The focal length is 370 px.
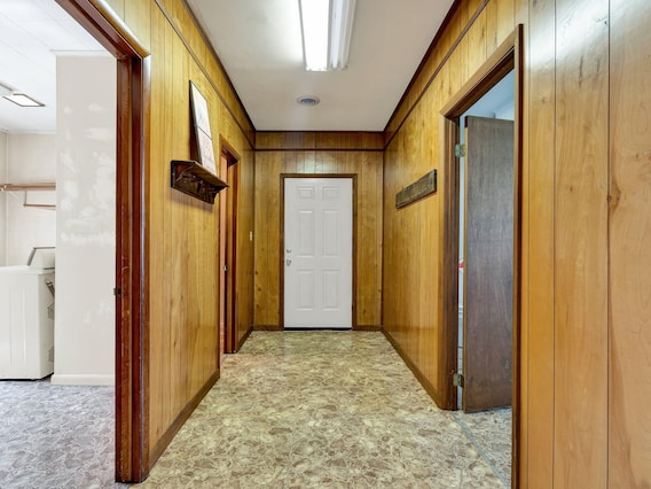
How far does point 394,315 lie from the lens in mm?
3977

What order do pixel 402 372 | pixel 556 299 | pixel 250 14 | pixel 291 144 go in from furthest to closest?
pixel 291 144, pixel 402 372, pixel 250 14, pixel 556 299

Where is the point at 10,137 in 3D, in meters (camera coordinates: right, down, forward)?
(-4.04, -1.38, 4.55)

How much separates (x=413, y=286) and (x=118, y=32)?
2.69 meters

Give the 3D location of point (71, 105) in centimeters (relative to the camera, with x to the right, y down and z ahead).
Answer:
(-195, -107, 274)

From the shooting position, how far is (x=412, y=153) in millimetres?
3308

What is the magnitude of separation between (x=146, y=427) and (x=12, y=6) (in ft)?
8.59

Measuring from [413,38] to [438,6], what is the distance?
0.35m

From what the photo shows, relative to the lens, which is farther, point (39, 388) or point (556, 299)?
point (39, 388)

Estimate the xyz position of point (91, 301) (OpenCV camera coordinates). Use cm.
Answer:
(-181, 44, 276)

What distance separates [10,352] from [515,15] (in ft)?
12.9

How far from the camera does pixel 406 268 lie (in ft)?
11.5

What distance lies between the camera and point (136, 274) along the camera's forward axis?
1.64 m

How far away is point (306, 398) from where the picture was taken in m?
2.60

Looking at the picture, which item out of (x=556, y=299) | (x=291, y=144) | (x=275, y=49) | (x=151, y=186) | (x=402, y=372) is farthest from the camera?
(x=291, y=144)

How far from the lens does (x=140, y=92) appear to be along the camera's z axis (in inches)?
64.8

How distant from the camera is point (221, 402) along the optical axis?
8.31 feet

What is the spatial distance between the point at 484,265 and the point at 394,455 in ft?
4.08

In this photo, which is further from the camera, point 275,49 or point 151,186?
point 275,49

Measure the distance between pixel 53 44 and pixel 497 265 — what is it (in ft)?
11.6

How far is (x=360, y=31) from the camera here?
244 centimetres

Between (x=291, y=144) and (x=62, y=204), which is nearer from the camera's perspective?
(x=62, y=204)

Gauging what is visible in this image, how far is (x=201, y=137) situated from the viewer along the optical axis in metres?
2.38
